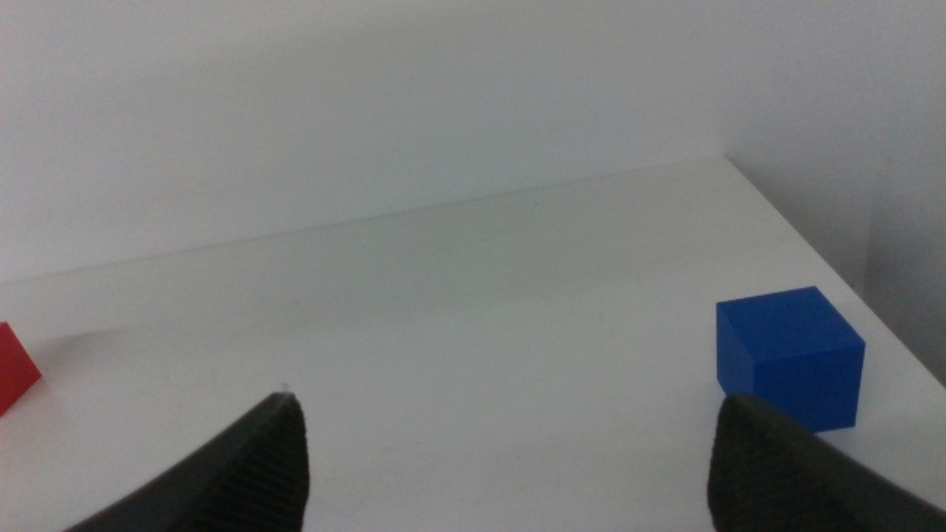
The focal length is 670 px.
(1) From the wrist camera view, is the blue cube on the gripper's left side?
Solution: nope
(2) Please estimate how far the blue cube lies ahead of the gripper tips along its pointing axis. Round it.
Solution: approx. 16 centimetres
